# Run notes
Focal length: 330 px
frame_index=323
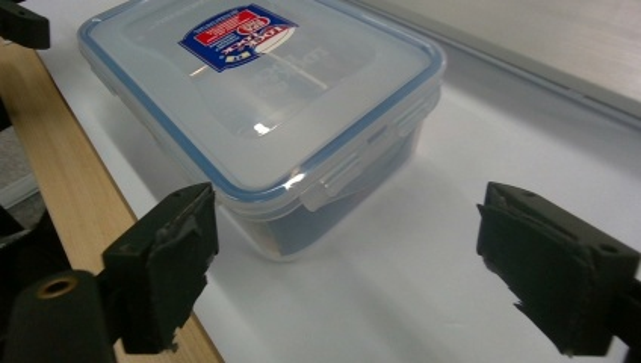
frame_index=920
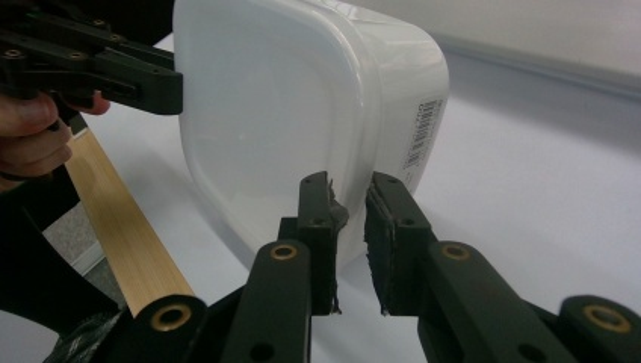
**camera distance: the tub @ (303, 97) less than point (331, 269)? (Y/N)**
N.

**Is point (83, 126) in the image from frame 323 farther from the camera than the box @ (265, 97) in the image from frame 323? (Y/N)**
Y.

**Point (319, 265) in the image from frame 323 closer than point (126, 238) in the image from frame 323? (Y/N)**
N.

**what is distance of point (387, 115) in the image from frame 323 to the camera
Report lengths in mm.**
~137 millimetres.

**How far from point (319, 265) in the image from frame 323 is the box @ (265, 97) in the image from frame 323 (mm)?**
~89 millimetres.

